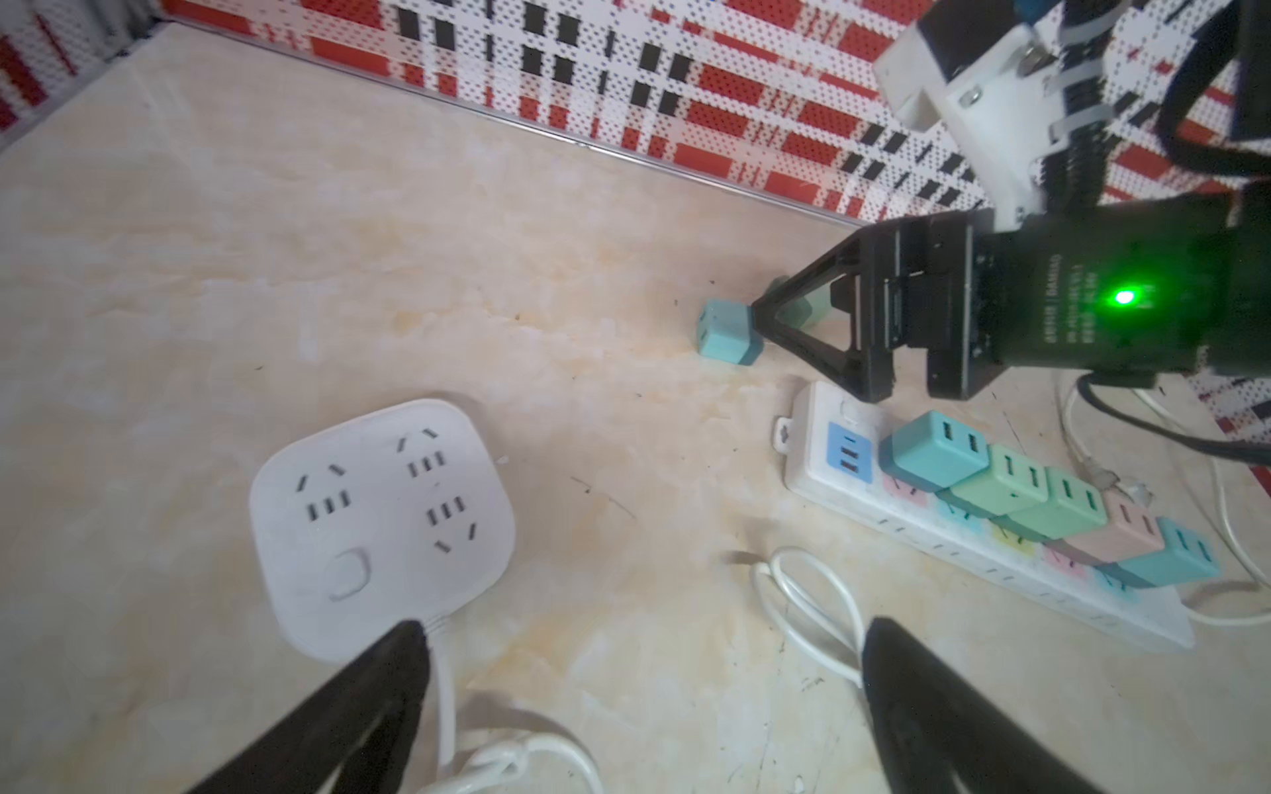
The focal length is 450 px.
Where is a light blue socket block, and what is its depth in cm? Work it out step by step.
Position in the image: (937, 450)
Edge pixels: (916, 419), (950, 486)
Apparent size = sqrt((950 - 916)**2 + (486 - 419)**2) = 75 px
Physical size ~ 4.7 cm
Depth = focal length * physical size / apparent size = 450 * 4.7 / 75 = 28.2 cm
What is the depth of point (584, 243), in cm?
37.5
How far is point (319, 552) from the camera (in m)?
0.19
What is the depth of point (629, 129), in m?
0.49
